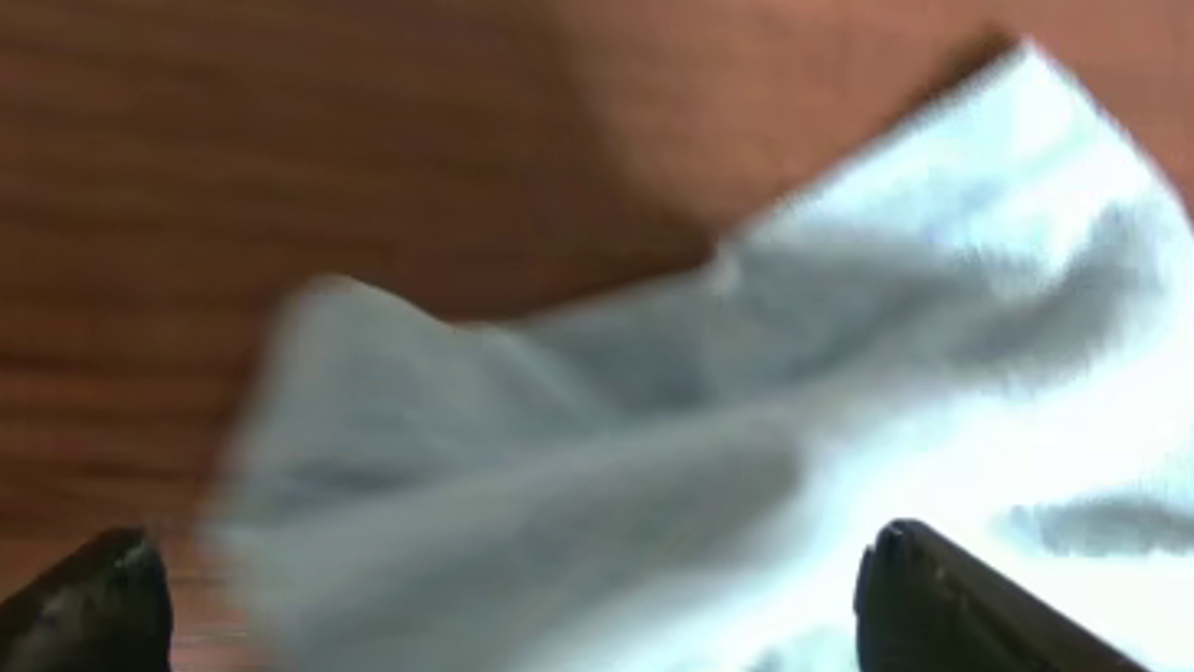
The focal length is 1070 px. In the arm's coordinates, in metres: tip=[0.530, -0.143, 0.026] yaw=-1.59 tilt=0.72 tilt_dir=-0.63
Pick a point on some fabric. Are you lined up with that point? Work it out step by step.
Fabric: pixel (562, 499)
Where the gripper would land if lowered straight down: (379, 520)
Gap right in the image ≈ 0.025 m
Gap up in the image ≈ 0.000 m
Image right, in the arm's axes = (cos(yaw), sin(yaw)) = (cos(-1.59), sin(-1.59)) = (-0.019, -1.000)
Image up, in the arm's axes = (-sin(yaw), cos(yaw)) = (1.000, -0.019)
Move = gap right · image right + gap up · image up = 0.025 · (-0.019, -1.000) + 0.000 · (1.000, -0.019) = (0.000, -0.025) m
Goal = tip + move = (0.530, -0.143) + (0.000, -0.025) = (0.530, -0.168) m
Distance to move = √(0.000² + (-0.025)²) = 0.025 m
Lined up (within 0.02 m)? 0.025 ≥ 0.02, so no
